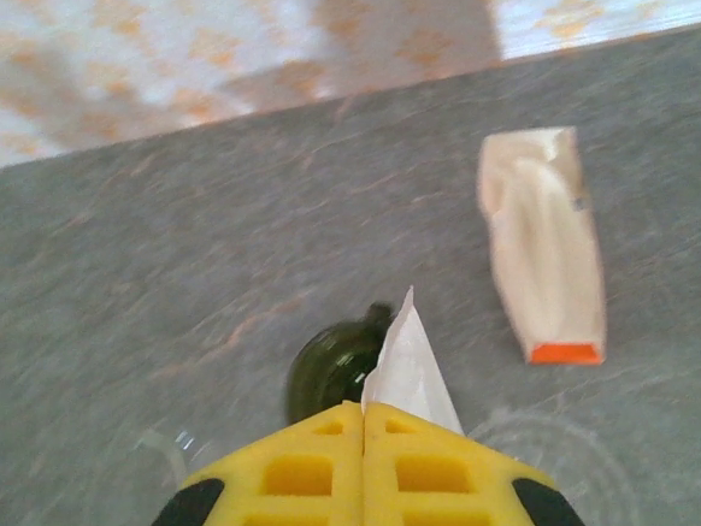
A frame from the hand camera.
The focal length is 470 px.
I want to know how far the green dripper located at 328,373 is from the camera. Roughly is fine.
35 cm
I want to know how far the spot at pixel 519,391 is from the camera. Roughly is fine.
36 cm
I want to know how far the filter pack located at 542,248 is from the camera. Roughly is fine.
30 cm
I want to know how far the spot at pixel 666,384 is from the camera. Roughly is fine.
33 cm
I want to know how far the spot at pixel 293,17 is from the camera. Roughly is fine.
46 cm
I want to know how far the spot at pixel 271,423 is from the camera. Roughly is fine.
42 cm
